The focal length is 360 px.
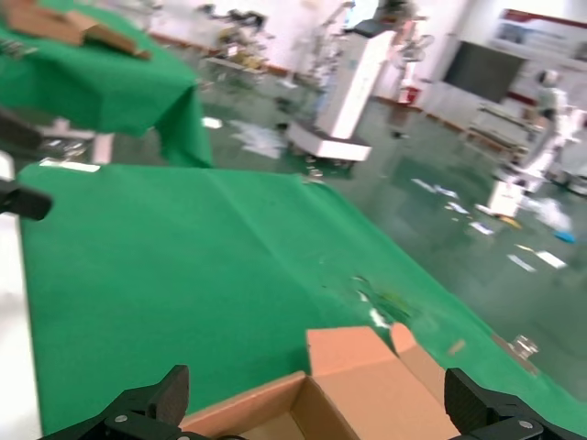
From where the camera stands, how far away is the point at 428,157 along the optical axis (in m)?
4.595

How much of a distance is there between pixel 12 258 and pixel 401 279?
21.05 inches

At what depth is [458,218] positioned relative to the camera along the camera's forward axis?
318.3 centimetres

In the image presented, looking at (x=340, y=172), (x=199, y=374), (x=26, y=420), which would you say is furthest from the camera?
(x=340, y=172)

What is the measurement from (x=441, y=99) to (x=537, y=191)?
2331 millimetres

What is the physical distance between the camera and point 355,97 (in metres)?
2.818

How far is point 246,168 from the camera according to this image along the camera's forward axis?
2648mm

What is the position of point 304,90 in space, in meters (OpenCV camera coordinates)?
(0.145, -2.022, 5.489)

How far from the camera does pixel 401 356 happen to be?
447mm

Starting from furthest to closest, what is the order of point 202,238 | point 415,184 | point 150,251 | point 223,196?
point 415,184, point 223,196, point 202,238, point 150,251

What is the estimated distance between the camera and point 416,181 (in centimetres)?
366.7

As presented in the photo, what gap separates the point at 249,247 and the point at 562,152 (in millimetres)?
5984

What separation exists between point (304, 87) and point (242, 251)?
215.63 inches

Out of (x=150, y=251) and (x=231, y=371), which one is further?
(x=150, y=251)

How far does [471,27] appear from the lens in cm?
574.0

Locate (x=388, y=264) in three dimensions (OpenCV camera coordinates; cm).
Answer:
(16.5, 7.5, 63.7)

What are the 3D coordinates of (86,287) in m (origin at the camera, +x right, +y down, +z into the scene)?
(-0.220, 0.069, 0.376)

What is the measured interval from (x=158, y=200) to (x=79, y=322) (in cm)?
25.2

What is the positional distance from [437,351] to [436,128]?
625.8 cm

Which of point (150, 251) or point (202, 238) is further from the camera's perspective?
point (202, 238)

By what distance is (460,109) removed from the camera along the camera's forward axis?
594.1 centimetres

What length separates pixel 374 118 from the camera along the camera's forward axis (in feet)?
17.857

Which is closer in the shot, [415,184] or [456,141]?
[415,184]
